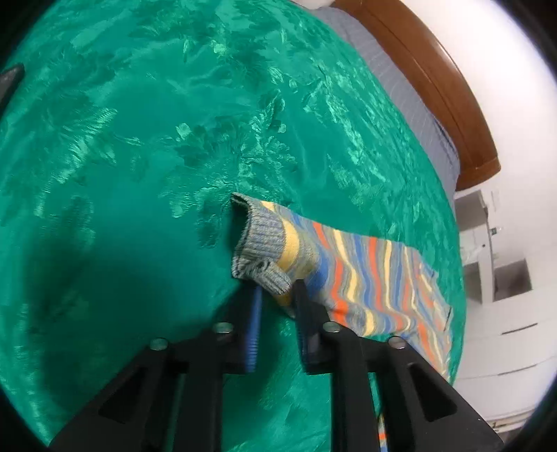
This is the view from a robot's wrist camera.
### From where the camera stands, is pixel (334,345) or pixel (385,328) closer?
pixel (334,345)

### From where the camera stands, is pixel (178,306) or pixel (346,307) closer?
pixel (178,306)

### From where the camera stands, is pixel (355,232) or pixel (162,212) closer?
pixel (162,212)

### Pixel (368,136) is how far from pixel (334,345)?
approximately 30.8 cm

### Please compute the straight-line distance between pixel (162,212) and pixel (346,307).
approximately 13.5 cm

